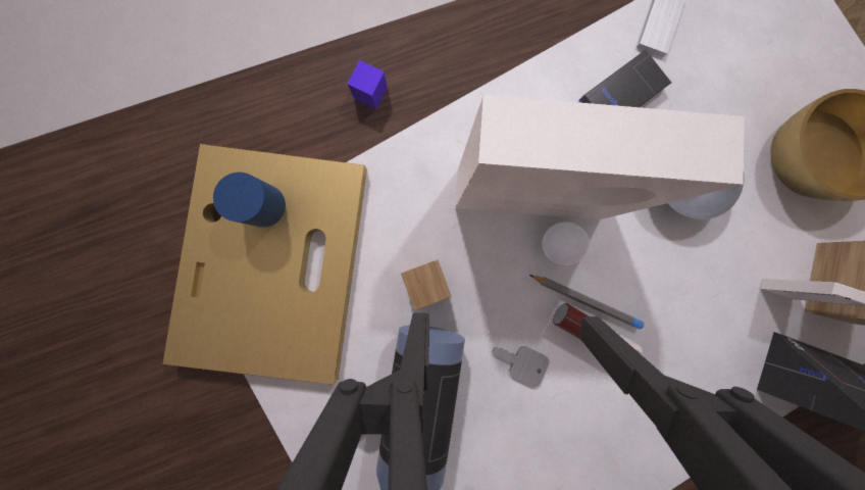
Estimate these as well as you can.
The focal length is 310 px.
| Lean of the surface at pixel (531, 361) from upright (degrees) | 90° |
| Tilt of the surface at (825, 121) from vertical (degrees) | 90° |
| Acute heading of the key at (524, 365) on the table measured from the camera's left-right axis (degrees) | 26° |
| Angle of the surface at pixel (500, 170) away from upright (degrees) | 1° |
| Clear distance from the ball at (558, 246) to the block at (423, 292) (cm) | 9 centimetres |
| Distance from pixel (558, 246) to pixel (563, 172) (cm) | 10 centimetres |
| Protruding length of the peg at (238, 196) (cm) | 3 centimetres |
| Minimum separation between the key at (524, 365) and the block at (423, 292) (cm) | 6 centimetres |
